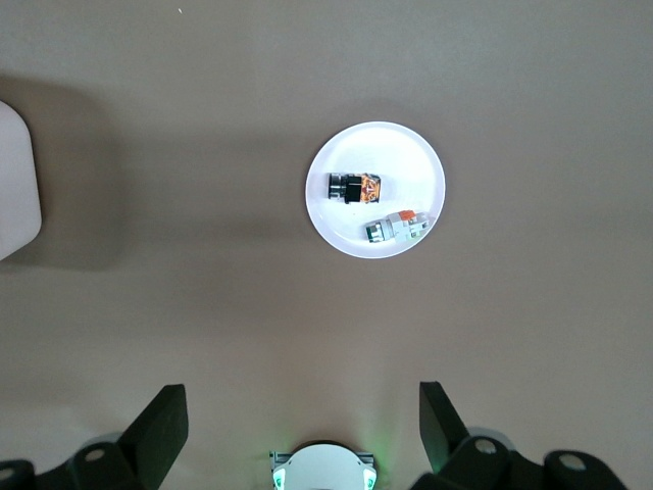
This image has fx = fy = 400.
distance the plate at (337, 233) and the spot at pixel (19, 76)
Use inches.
About 17.5 in.
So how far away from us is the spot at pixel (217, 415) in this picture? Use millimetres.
About 682 mm.
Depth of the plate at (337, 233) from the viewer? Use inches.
About 21.8 in.
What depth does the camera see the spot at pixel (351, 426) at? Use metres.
About 0.691 m.
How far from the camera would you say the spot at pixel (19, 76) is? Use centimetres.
About 48.6 cm.
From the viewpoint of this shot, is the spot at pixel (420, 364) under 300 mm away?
No.
